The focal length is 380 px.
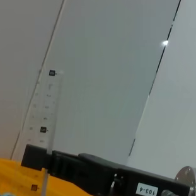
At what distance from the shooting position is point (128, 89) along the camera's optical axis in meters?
0.826

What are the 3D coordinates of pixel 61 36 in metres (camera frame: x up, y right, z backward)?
(0.096, -0.057, -0.598)

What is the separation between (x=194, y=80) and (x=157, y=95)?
0.091 m

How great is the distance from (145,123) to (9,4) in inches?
19.72

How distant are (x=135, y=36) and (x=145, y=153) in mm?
275

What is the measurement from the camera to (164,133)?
88.2 cm

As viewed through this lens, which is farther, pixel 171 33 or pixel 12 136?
pixel 171 33

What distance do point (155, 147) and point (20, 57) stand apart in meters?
0.457

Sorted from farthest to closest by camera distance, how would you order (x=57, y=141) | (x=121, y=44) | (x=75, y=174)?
(x=121, y=44), (x=57, y=141), (x=75, y=174)

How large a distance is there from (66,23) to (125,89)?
10.23 inches

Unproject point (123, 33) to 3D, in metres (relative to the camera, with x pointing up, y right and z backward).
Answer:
(0.125, 0.050, -0.751)

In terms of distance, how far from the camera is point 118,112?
2.658ft

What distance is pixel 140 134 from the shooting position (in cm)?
90.6

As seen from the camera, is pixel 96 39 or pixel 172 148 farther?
pixel 172 148

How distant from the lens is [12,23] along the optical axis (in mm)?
511

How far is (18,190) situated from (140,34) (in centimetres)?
45.9

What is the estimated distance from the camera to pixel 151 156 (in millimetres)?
886

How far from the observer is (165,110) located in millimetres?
891

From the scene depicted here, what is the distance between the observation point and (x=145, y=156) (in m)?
0.891

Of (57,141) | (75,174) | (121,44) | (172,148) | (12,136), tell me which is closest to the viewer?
(75,174)

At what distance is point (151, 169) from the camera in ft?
2.887

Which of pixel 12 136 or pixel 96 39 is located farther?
pixel 96 39

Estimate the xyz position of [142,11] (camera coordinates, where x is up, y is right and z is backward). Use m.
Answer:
(0.177, 0.089, -0.790)
